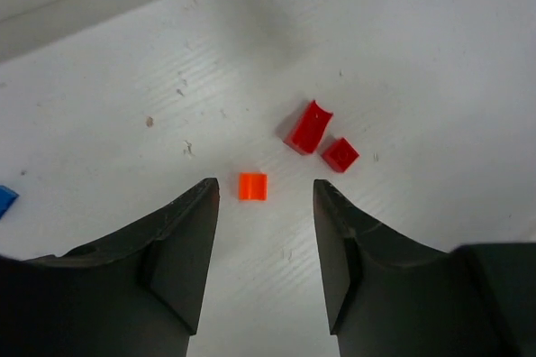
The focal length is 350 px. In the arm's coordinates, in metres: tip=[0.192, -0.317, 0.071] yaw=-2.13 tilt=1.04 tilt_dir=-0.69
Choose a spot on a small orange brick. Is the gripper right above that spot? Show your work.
Small orange brick: at (252, 186)
Where the gripper would land: (251, 189)
Gap right in the image ≈ 0.001 m
Gap up in the image ≈ 0.002 m
Image right, in the arm's axes = (cos(yaw), sin(yaw)) = (cos(-2.13), sin(-2.13)) = (-0.531, -0.848)
Image up, in the arm's axes = (-sin(yaw), cos(yaw)) = (0.848, -0.531)
Move = gap right × image right + gap up × image up = 0.001 × (-0.531, -0.848) + 0.002 × (0.848, -0.531) = (0.001, -0.002) m
Goal = tip + move = (0.192, -0.317) + (0.001, -0.002) = (0.193, -0.319) m
Distance to move = √(0.001² + (-0.002)²) = 0.002 m
Lined up (within 0.02 m)? 0.002 < 0.02, so yes
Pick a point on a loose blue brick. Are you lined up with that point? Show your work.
Loose blue brick: at (0, 198)
Where the gripper would land: (251, 189)
Gap right in the image ≈ -0.130 m
Gap up in the image ≈ -0.005 m
Image right, in the arm's axes = (cos(yaw), sin(yaw)) = (cos(-2.13), sin(-2.13)) = (-0.531, -0.848)
Image up, in the arm's axes = (-sin(yaw), cos(yaw)) = (0.848, -0.531)
Move = gap right × image right + gap up × image up = -0.130 × (-0.531, -0.848) + (-0.005) × (0.848, -0.531) = (0.065, 0.113) m
Goal = tip + move = (0.192, -0.317) + (0.065, 0.113) = (0.257, -0.204) m
Distance to move = √(0.065² + 0.113²) = 0.130 m
Lined up (within 0.02 m)? 0.130 ≥ 0.02, so no
